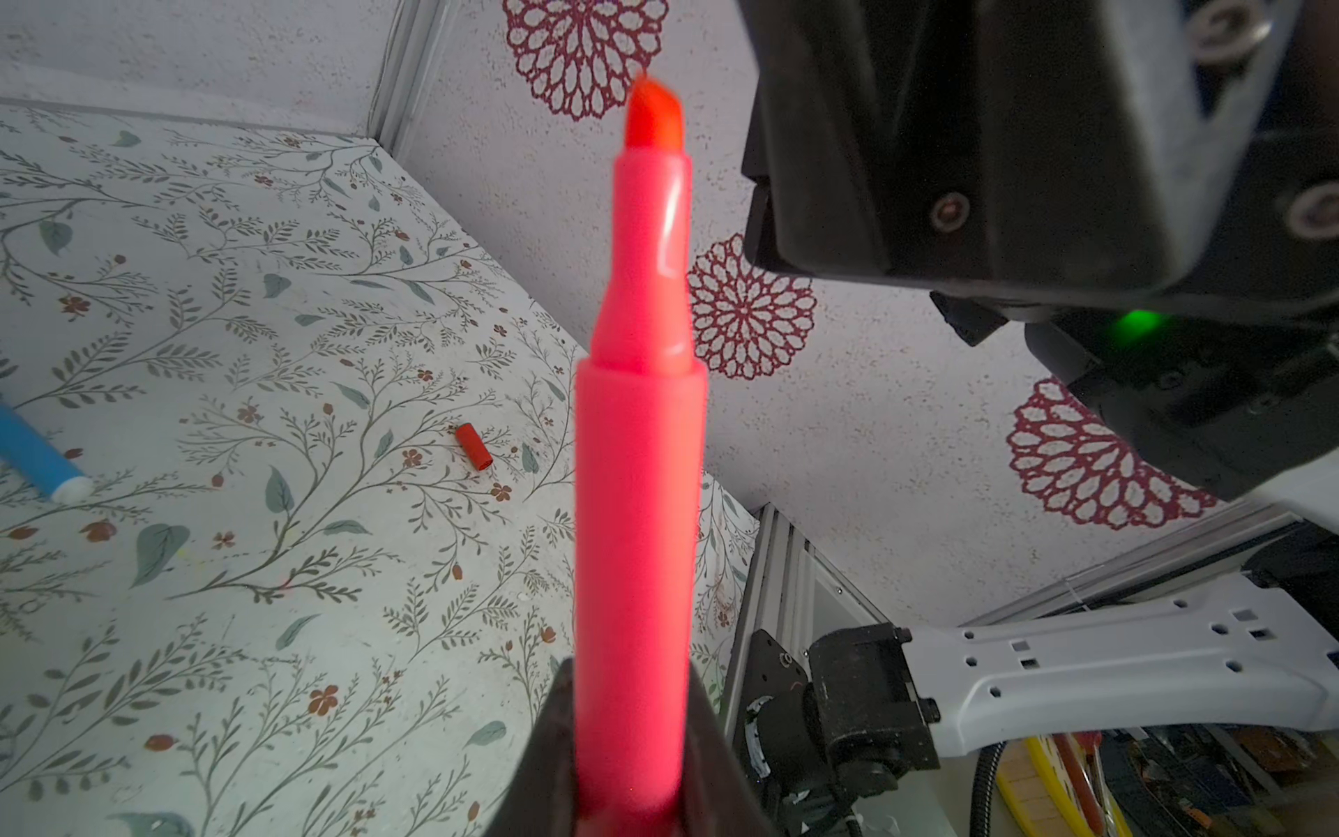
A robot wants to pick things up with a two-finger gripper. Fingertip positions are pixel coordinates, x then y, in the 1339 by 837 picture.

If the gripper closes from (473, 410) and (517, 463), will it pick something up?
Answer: No

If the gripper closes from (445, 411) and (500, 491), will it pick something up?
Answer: Yes

